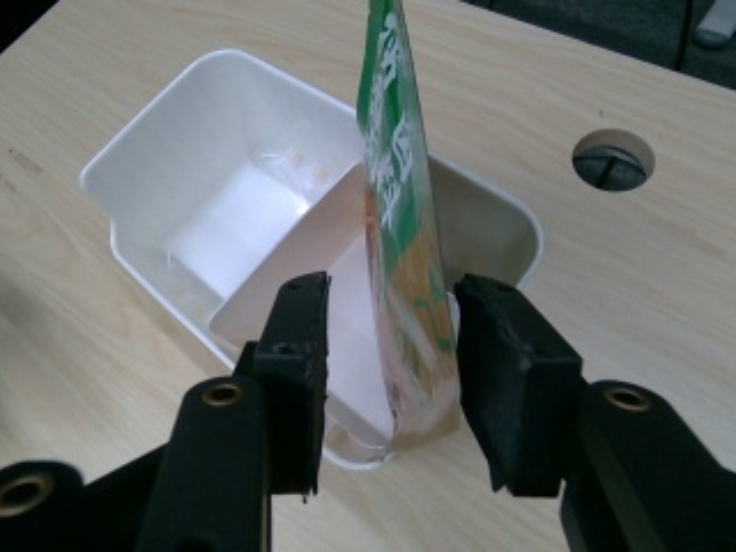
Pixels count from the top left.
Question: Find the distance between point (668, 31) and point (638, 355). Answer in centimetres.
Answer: 123.9cm

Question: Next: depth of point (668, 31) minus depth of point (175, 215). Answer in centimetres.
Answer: 85.6cm

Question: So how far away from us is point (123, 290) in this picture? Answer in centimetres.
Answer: 35.2cm

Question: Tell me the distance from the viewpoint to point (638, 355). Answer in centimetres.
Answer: 28.4cm

